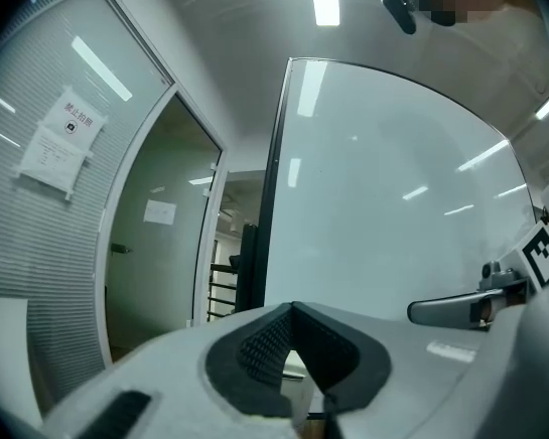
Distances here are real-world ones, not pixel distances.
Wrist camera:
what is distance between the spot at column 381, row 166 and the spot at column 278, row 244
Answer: It's about 22.9 centimetres.
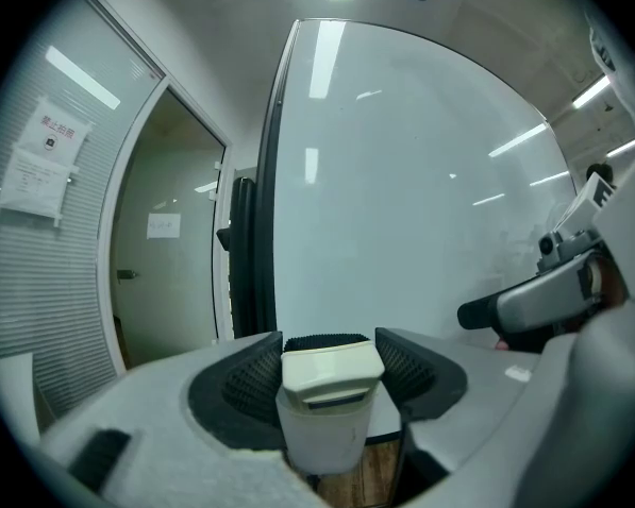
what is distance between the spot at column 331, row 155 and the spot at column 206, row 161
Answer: It's about 167.8 centimetres.
